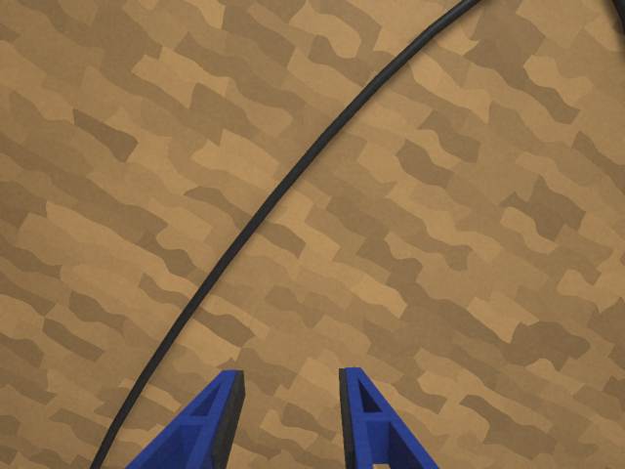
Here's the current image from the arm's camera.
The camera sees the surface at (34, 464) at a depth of 9.1 inches.
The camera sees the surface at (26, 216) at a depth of 7.9 inches.
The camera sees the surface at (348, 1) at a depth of 7.1 inches.
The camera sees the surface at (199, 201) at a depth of 7.9 inches.
